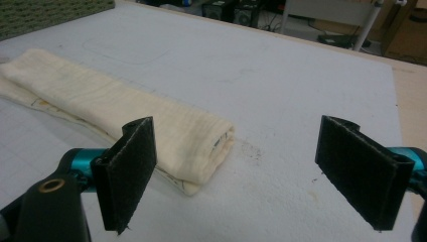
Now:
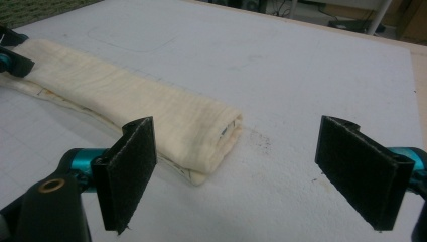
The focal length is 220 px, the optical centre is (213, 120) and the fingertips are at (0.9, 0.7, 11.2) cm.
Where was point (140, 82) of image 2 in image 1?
[135, 93]
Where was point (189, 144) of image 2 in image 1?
[183, 155]
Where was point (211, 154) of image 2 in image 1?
[205, 165]
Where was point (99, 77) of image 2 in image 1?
[94, 88]
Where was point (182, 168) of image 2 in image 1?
[176, 179]
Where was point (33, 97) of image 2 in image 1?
[27, 107]
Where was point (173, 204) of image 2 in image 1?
[167, 214]
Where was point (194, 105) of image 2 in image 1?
[188, 117]
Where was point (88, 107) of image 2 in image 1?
[82, 118]
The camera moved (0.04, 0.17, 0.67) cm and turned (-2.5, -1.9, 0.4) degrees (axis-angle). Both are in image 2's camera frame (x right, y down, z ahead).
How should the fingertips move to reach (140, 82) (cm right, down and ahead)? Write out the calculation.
In image 1: (135, 93)
Lens distortion: small
Corrected for the turn = (135, 93) rotated by (2.5, 1.9, -0.4) degrees = (142, 84)
Disparity in x = 142 - 140 = 2 px, too small to triangulate
Estimated depth ≈ 23.1 cm
Right of the camera = (x - centre x) * depth / focal length = (140 - 213) * 23.1 / 220 = -7.7 cm
Down from the camera = (y - centre y) * depth / focal length = (82 - 120) * 23.1 / 220 = -4.0 cm
Offset = (right, down, depth) - fingertips = (-7.7, -4.0, 23.1) - (0.9, 0.7, 11.2) = (-8.6, -4.7, 11.9) cm
Would the fingertips close on that exact spot? no
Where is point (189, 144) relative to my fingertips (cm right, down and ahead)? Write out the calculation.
In image 1: (183, 155)
Lens distortion: small
Corrected for the turn = (183, 155) rotated by (2.5, 1.9, -0.4) degrees = (191, 145)
Disparity in x = 191 - 189 = 2 px, too small to triangulate
Estimated depth ≈ 17.3 cm
Right of the camera = (x - centre x) * depth / focal length = (189 - 213) * 17.3 / 220 = -1.9 cm
Down from the camera = (y - centre y) * depth / focal length = (144 - 120) * 17.3 / 220 = 1.9 cm
Offset = (right, down, depth) - fingertips = (-1.9, 1.9, 17.3) - (0.9, 0.7, 11.2) = (-2.8, 1.2, 6.1) cm
Would the fingertips close on that exact spot? no
